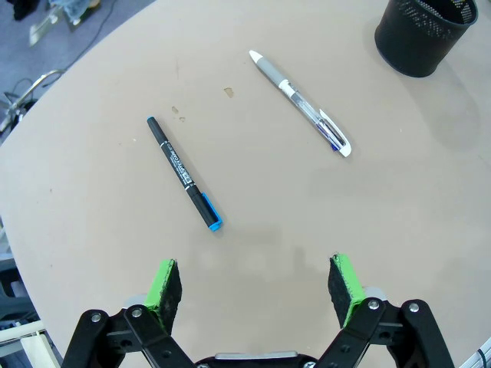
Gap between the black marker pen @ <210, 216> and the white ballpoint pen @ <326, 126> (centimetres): 11.4
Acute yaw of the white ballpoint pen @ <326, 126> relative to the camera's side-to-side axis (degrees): 52
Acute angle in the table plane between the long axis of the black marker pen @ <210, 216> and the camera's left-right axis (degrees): 57
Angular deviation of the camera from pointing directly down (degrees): 12
